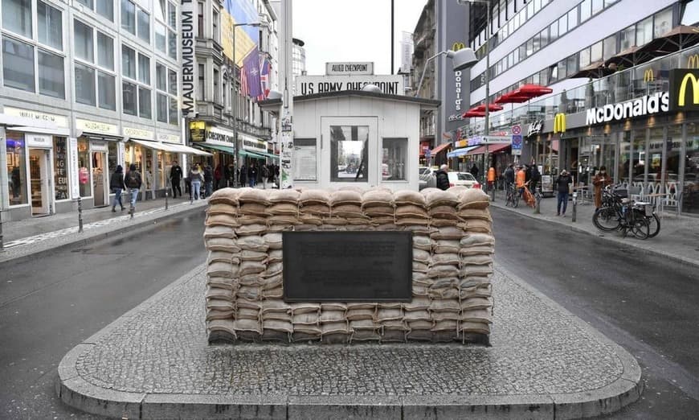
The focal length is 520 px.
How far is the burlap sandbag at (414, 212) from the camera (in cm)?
499.2
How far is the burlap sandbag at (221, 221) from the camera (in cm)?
499.2
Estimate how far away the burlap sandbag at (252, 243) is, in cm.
496.1
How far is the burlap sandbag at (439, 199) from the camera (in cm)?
498.0
